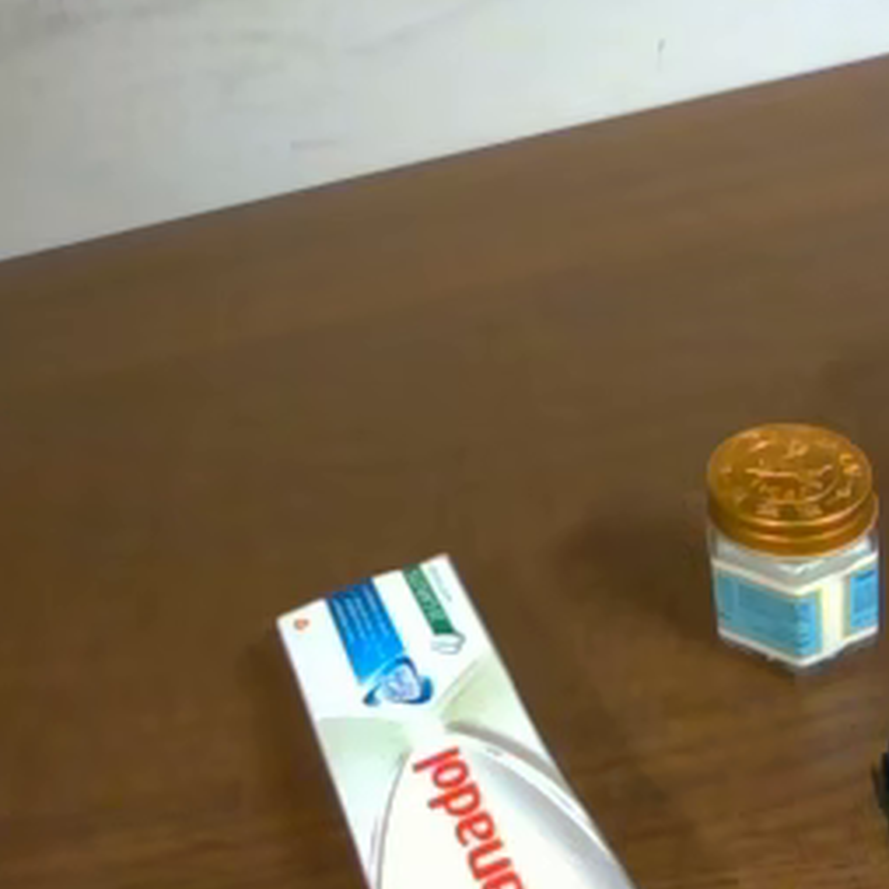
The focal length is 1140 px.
**From the white Panadol box at column 491, row 866 to the small gold-lidded jar at column 785, row 474: what is the 3D move in camera-relative left/right, up/down and forward/back? (Unit: millimeters)**
77 mm to the right; 75 mm up; 44 mm forward

**Quick check: is the small gold-lidded jar less than 70 mm wide? (Y/N)**
Y

